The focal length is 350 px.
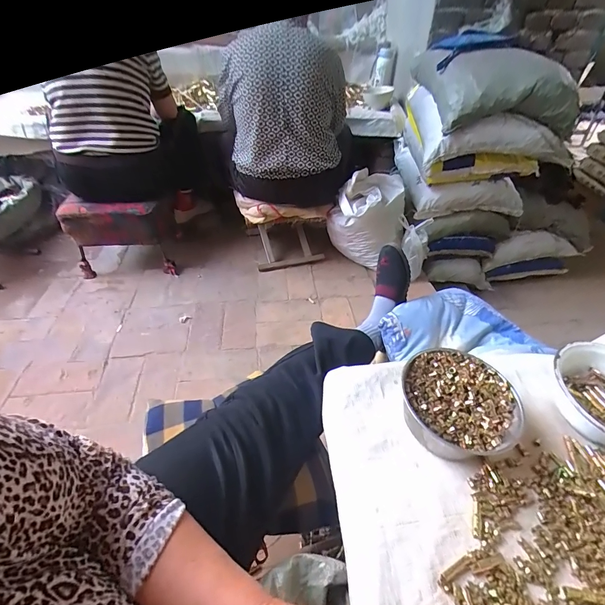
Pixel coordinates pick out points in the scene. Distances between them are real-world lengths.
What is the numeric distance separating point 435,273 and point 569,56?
1213mm

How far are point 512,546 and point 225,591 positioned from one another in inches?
13.10

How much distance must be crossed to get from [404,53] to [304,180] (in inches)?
44.88

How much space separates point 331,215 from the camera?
138.9 centimetres

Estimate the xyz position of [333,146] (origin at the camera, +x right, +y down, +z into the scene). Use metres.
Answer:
(0.115, -0.574, 1.278)

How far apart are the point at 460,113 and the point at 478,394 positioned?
1.070 meters

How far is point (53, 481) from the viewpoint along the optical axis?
0.893ft

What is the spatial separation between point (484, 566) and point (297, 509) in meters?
0.283

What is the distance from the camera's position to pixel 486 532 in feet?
1.352

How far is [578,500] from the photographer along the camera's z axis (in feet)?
1.448

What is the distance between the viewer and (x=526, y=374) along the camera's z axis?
582mm

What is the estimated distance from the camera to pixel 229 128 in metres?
1.482

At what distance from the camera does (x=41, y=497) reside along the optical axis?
0.259 metres

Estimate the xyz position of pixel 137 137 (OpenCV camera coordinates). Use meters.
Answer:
(-0.533, -0.533, 1.119)

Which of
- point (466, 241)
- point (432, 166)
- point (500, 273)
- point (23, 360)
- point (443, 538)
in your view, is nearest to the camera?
point (443, 538)

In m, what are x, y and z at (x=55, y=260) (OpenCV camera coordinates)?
(-0.963, -0.163, 1.354)

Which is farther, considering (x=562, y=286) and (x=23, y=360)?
(x=562, y=286)

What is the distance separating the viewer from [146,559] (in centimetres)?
29.7

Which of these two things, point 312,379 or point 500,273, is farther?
point 500,273

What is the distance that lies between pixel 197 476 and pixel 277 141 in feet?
3.500

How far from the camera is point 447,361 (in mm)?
516

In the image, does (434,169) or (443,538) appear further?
(434,169)

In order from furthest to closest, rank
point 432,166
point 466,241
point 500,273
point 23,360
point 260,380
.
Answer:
1. point 500,273
2. point 466,241
3. point 432,166
4. point 23,360
5. point 260,380
